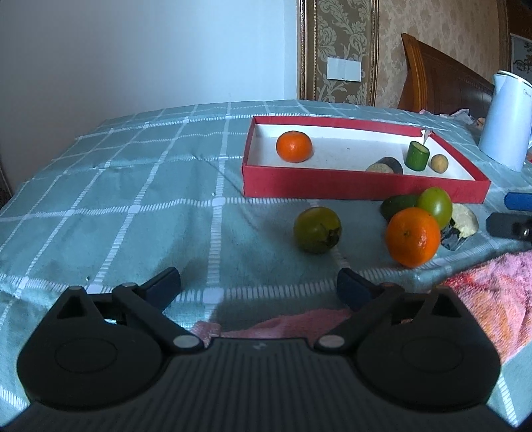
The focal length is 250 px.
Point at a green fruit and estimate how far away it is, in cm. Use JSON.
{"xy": [317, 229], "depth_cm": 16.5}
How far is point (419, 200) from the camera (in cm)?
17.2
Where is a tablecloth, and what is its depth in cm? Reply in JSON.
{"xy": [133, 186], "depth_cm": 26.7}
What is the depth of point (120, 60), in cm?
64.5
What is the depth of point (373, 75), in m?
0.901
